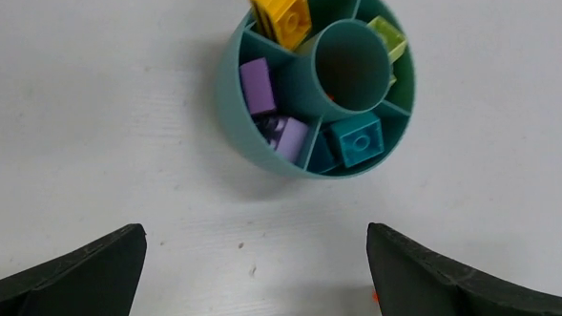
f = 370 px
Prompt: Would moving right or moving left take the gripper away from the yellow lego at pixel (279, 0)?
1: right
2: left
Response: 2

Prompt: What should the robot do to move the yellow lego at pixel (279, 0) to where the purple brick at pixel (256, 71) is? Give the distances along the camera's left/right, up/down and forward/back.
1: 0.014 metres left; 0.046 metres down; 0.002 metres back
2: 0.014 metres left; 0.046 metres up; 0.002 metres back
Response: 1

